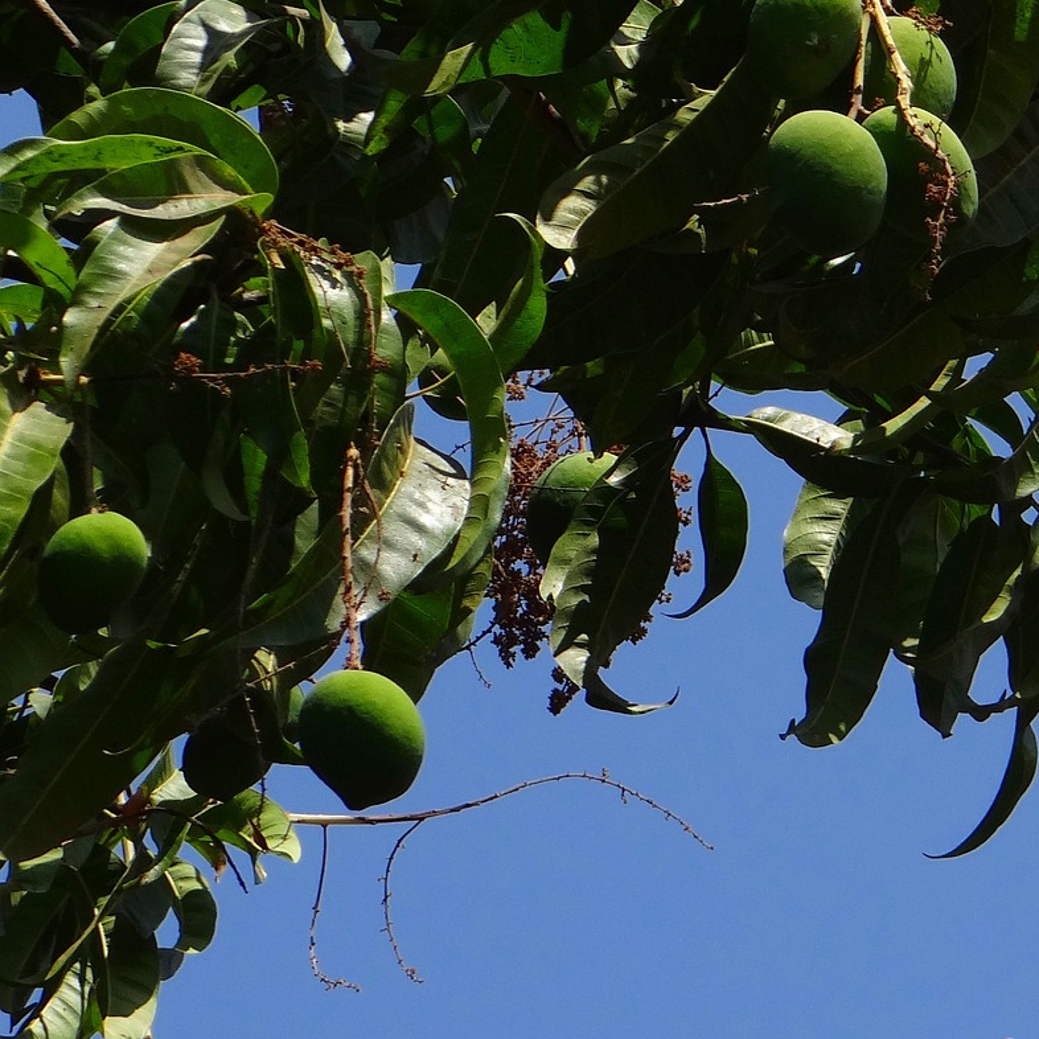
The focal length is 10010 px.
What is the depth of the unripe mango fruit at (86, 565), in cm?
530.1
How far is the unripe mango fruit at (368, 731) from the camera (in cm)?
531.4
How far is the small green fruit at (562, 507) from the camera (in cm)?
589.0
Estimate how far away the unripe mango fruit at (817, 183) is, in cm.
519.6
